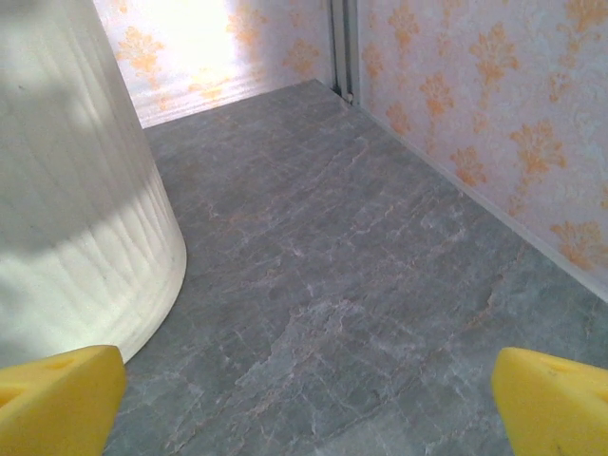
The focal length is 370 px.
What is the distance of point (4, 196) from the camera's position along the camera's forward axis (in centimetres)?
15.7

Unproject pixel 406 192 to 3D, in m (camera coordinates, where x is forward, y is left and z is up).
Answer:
(0.358, -0.095, 0.031)

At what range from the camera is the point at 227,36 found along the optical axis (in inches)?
19.82

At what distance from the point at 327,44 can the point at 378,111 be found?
13.1 centimetres

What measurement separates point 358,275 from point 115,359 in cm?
21.9

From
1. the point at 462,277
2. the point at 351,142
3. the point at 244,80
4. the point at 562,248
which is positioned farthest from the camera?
the point at 244,80

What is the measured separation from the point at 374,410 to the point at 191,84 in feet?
1.568

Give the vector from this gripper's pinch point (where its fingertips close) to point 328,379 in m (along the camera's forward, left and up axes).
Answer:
(0.140, -0.012, -0.062)

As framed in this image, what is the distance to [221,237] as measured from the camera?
0.341 m

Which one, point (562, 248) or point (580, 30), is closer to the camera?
point (580, 30)

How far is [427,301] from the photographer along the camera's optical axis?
0.874 ft

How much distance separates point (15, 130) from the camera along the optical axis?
0.497 feet

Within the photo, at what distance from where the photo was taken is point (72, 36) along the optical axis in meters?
0.171

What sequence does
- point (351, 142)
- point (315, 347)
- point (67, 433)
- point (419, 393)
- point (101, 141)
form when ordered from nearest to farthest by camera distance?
point (67, 433)
point (101, 141)
point (419, 393)
point (315, 347)
point (351, 142)

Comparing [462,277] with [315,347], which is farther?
[462,277]

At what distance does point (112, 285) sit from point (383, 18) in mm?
434

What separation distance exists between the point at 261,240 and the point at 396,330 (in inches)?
5.55

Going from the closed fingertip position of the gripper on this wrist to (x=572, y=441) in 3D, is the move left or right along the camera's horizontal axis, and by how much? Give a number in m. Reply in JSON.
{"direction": "right", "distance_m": 0.048}

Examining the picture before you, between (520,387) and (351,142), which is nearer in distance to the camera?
(520,387)

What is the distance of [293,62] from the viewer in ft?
1.834

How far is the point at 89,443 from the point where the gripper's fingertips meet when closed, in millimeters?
52

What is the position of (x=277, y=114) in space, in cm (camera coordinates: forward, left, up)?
(51.0, 4.1, 15.2)

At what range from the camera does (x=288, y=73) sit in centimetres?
56.7

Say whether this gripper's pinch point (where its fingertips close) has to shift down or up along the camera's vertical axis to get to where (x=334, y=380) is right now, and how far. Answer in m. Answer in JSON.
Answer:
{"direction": "down", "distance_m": 0.062}

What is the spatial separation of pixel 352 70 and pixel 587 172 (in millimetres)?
368

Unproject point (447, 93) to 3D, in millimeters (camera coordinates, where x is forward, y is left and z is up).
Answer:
(401, -152, 142)

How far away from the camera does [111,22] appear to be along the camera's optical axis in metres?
0.443
